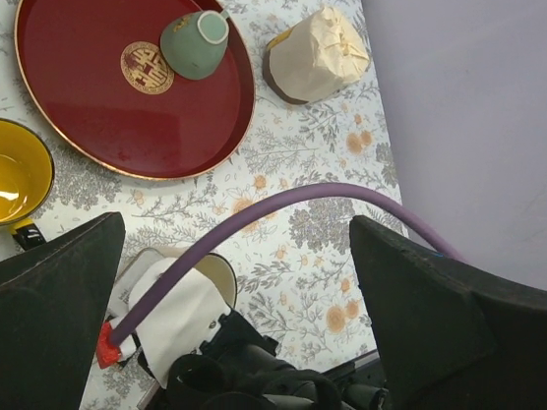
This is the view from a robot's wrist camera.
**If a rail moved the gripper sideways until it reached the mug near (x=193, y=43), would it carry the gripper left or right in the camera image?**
left

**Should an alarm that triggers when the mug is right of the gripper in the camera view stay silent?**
yes

